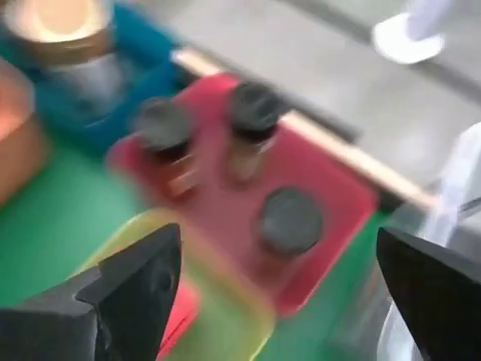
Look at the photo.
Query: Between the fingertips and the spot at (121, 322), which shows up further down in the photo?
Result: In the photo, the spot at (121, 322) appears further down.
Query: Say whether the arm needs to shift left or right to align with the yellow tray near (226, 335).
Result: Left, as far as I can tell.
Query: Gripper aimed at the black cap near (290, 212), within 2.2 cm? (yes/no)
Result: no
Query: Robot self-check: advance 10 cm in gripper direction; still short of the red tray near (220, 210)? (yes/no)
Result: yes
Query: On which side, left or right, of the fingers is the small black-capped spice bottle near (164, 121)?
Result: Looks like left.
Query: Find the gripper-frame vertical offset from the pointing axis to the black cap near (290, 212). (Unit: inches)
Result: Move 1.5 in down.
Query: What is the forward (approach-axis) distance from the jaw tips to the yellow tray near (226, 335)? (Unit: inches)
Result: Estimated 4.4 in.
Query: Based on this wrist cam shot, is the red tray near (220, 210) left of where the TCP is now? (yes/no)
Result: yes
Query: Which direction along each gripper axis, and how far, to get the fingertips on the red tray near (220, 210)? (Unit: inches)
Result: Shift 1.7 in left, 3.1 in down and 7.3 in forward.
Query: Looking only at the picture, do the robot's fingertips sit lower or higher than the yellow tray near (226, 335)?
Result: In the picture, the robot's fingertips appear higher than the yellow tray near (226, 335).
